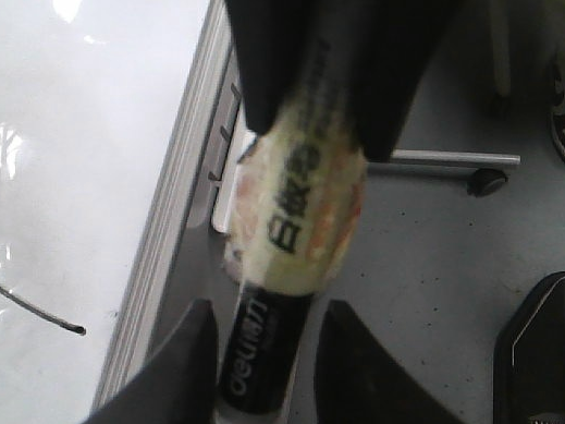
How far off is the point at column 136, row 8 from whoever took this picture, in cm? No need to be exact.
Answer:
28 centimetres
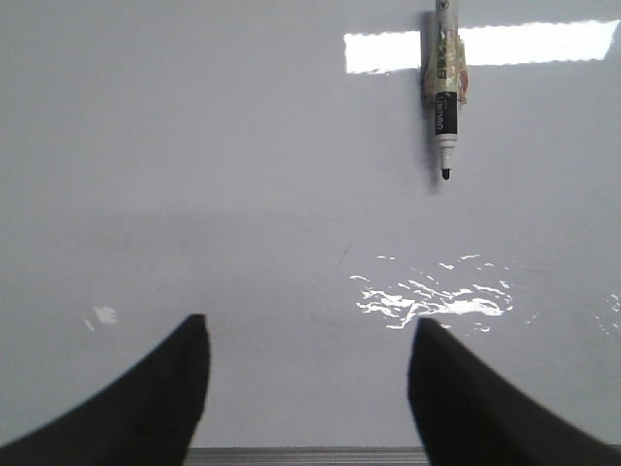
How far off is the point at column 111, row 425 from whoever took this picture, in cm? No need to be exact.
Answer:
7 centimetres
